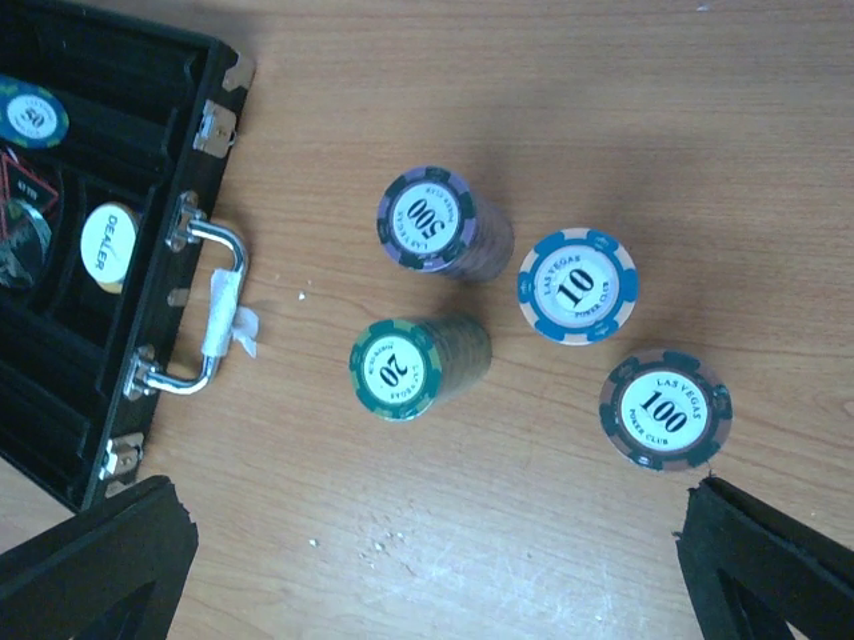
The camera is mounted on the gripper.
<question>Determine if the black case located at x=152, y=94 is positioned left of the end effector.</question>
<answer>Yep.</answer>
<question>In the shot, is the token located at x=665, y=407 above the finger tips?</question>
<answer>Yep.</answer>
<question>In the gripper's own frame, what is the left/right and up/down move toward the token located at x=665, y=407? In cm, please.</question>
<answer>7.4 centimeters to the right, 2.7 centimeters down.</answer>
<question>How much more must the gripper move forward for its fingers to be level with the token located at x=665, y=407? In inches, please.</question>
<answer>Around 2.7 inches.</answer>
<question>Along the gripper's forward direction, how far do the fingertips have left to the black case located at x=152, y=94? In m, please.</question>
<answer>Around 0.273 meters.</answer>
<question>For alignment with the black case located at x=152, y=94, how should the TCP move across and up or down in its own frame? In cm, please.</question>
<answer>17.5 centimeters to the left, 5.9 centimeters up.</answer>
